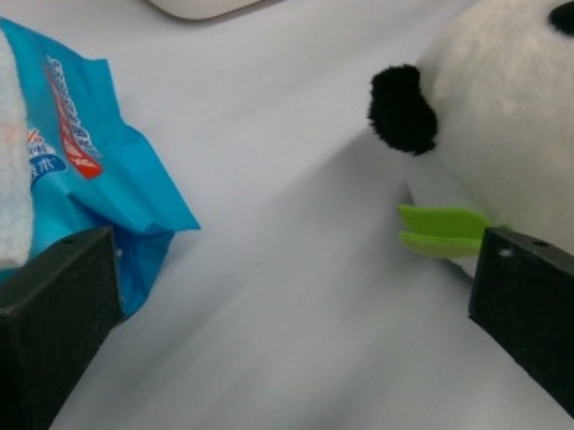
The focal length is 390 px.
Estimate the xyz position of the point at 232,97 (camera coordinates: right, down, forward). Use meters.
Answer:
(-0.033, -0.070, 0.231)

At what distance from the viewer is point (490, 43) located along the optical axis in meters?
0.129

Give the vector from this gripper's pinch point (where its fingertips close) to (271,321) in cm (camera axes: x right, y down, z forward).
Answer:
(-0.8, 3.4, 3.7)

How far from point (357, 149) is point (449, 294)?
3.50 inches

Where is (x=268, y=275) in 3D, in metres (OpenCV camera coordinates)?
(-0.008, 0.025, 0.163)

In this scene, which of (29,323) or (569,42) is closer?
(29,323)

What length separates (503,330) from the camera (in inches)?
3.36

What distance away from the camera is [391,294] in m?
0.164

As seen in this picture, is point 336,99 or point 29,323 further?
point 336,99

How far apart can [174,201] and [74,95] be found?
0.204 ft

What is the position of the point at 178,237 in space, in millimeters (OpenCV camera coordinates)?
(-48, 10, 168)

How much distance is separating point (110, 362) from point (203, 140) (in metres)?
0.119

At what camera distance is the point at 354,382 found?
0.140m

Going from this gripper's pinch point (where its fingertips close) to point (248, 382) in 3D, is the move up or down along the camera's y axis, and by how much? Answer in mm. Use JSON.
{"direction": "down", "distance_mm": 52}

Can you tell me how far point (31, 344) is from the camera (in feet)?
0.196

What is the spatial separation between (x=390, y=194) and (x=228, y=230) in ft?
0.271

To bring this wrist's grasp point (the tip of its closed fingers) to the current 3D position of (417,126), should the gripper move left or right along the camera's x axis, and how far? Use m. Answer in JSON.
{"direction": "right", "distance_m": 0.043}

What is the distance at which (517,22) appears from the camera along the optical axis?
0.420 feet

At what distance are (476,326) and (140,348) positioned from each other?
0.427ft

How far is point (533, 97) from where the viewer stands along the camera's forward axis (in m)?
0.115

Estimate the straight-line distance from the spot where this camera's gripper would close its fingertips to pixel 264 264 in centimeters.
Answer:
5.4

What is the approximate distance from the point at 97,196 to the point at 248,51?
0.188m

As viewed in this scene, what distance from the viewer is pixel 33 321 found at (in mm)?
60

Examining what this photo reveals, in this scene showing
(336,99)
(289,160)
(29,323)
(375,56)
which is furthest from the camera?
(375,56)

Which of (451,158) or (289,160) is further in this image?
(289,160)

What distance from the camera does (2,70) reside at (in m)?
0.106

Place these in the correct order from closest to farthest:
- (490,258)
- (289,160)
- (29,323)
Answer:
(29,323), (490,258), (289,160)
